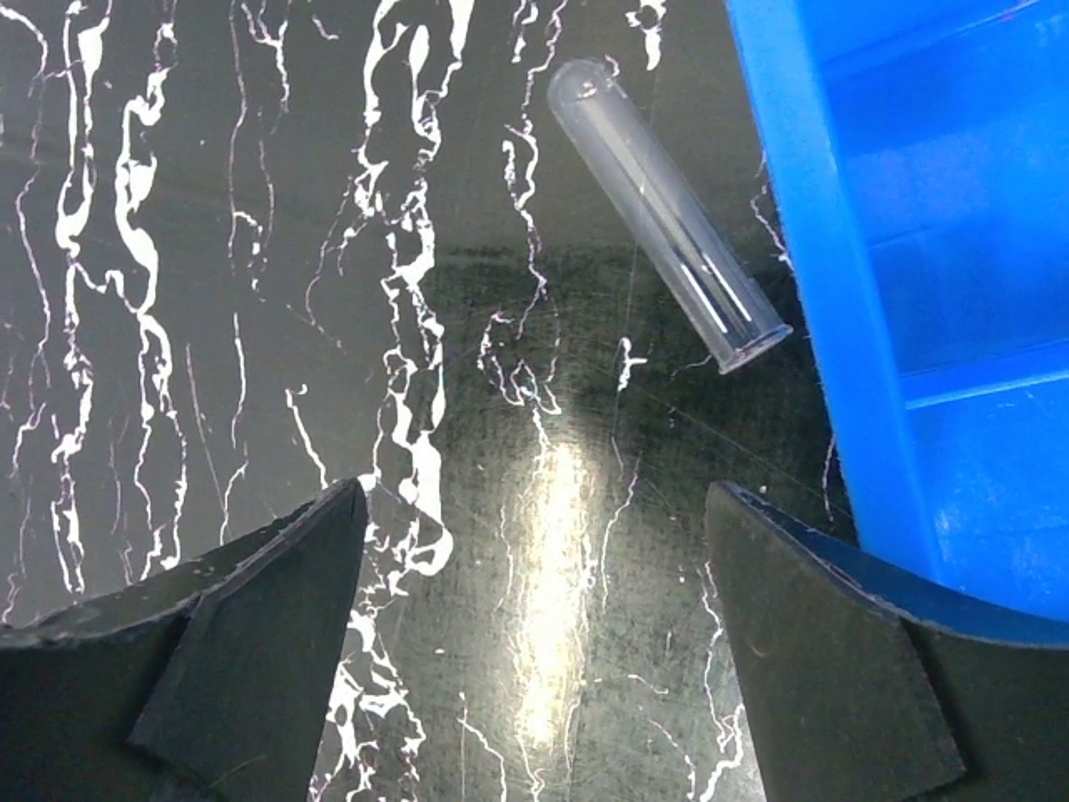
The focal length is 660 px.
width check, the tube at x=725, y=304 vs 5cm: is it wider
no
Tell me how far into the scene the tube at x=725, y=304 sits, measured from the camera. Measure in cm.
Looks like 19cm.
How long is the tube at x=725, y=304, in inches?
Maybe 4in.
